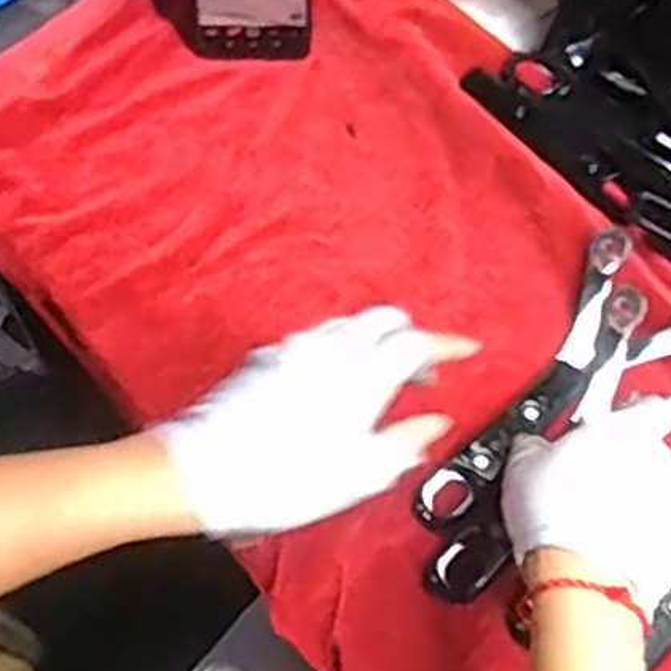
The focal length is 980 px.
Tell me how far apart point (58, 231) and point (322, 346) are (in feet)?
0.794

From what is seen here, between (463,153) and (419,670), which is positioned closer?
(419,670)

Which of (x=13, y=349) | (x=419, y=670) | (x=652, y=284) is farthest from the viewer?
(x=13, y=349)

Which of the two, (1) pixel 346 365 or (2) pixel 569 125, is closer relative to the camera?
(1) pixel 346 365

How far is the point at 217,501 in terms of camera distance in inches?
15.72

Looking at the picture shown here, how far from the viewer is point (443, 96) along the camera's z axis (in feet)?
2.084

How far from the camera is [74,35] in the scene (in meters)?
0.669

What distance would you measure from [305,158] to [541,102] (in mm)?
158

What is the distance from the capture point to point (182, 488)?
39.7 centimetres

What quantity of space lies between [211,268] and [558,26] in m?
0.281

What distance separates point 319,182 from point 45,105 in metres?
0.188

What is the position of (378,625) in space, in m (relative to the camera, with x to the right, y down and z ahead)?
(0.022, 0.151, 0.503)

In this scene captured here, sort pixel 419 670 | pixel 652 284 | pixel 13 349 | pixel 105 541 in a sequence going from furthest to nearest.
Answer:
pixel 13 349, pixel 652 284, pixel 419 670, pixel 105 541

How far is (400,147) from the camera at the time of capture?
2.077ft

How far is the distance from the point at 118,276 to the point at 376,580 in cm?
23.9

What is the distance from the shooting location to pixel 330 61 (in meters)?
0.667

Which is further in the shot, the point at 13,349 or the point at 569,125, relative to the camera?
the point at 13,349

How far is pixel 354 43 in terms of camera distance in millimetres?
666

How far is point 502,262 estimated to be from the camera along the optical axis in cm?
59.6

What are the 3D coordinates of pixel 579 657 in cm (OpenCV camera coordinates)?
(9.5, 12.6, 38.1)

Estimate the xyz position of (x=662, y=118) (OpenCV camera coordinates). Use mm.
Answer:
(205, -136, 627)

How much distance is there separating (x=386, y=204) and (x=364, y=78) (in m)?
0.097

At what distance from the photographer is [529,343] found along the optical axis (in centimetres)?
57.4
